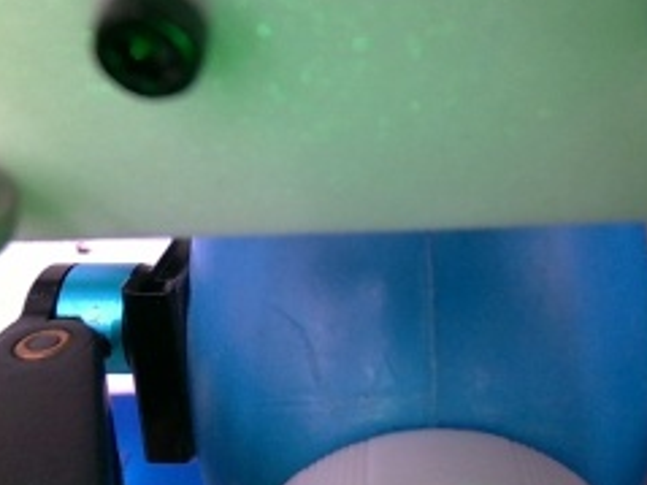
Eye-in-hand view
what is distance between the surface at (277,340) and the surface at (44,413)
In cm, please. They're about 2.5 centimetres apart.
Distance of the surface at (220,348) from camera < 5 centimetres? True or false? False
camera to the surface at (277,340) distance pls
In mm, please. It's 68 millimetres away.
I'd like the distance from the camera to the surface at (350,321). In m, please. The depth is 0.067 metres.
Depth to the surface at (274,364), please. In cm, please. The camera is 6.8 centimetres from the surface at (274,364).
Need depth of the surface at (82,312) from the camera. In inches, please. 3.4 inches, roughly.
